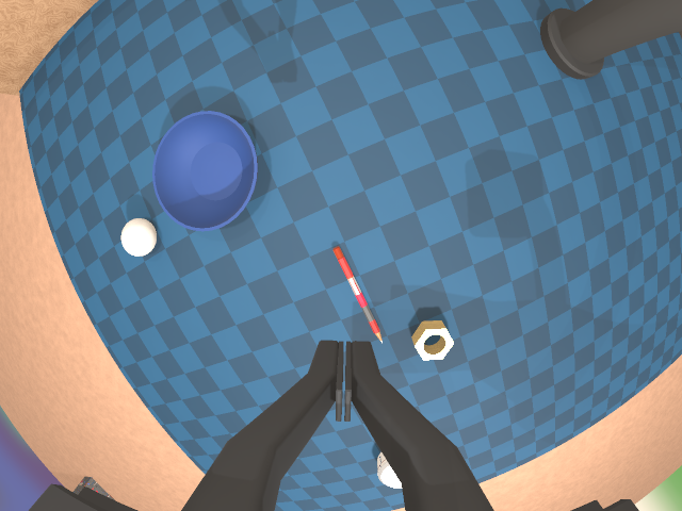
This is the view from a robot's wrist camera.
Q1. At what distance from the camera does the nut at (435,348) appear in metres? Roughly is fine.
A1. Approximately 0.33 meters.

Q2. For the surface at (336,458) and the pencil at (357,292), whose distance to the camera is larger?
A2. The surface at (336,458).

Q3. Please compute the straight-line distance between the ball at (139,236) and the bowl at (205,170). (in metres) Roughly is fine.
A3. Approximately 0.10 meters.

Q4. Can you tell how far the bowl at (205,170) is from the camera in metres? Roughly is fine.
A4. Approximately 0.29 meters.

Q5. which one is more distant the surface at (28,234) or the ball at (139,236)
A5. The surface at (28,234).

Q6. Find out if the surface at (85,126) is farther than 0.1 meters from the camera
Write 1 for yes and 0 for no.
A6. 1

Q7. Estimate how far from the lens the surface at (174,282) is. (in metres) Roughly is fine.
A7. Approximately 0.33 meters.

